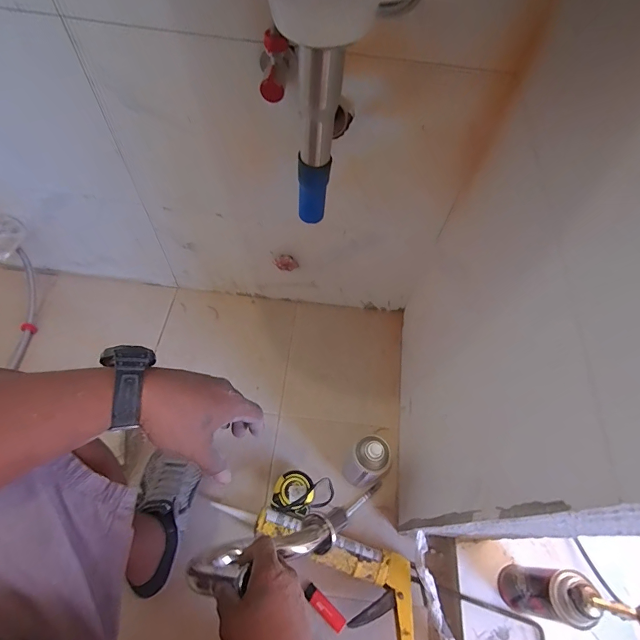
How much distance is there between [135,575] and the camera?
597 mm

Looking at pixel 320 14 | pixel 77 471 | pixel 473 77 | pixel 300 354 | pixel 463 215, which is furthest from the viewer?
pixel 300 354

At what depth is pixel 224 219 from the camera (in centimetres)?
73.9

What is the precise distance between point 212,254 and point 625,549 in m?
0.95

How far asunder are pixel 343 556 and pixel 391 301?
53.1 centimetres

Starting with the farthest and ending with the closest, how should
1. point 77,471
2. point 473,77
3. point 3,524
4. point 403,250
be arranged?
1. point 403,250
2. point 473,77
3. point 77,471
4. point 3,524

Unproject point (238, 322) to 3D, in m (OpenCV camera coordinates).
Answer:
(-0.198, 0.006, 0.932)

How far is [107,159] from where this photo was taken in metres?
0.67

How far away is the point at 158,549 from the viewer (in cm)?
60.7

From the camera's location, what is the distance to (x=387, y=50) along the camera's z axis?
45.4 centimetres

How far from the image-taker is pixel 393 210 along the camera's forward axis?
68.9 centimetres

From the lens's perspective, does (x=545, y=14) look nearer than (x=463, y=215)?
Yes

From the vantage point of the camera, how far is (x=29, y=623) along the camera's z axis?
1.031 feet

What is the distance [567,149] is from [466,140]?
0.429 feet

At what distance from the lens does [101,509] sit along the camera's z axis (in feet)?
1.27

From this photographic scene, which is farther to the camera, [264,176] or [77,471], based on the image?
[264,176]

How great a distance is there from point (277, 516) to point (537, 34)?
77.7 centimetres

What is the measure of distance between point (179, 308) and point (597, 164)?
34.26 inches

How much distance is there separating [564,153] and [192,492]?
2.630 feet

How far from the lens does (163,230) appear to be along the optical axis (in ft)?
2.61

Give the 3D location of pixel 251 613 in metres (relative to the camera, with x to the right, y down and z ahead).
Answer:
(-0.064, 0.275, 0.360)

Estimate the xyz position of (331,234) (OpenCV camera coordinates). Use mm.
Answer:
(24, -170, 763)

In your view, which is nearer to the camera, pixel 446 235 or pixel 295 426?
pixel 446 235
